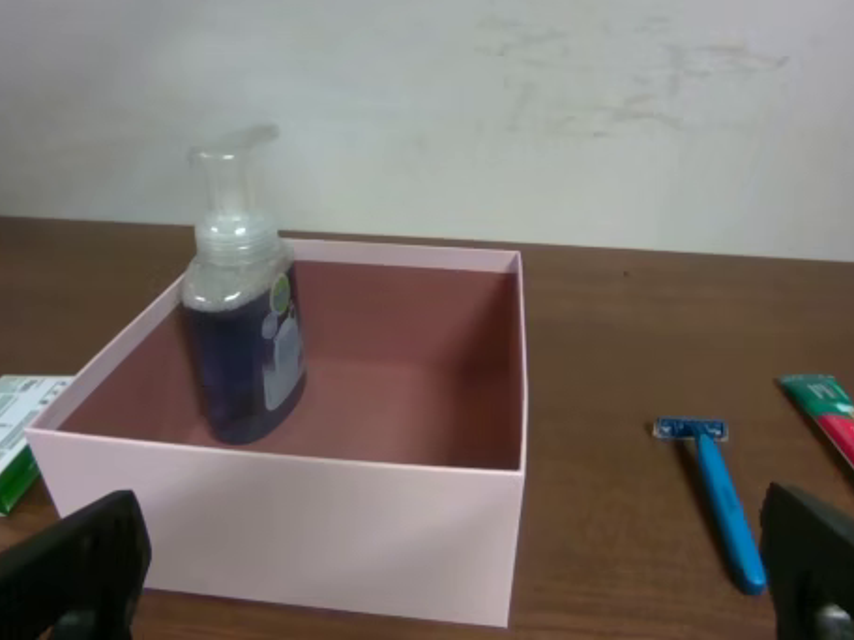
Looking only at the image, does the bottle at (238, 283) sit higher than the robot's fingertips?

Yes.

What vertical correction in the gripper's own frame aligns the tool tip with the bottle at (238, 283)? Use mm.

51 mm down.

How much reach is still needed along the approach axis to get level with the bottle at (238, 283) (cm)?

21.6 cm.

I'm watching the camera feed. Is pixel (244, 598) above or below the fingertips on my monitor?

Below.

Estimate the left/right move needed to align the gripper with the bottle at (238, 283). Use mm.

104 mm left.

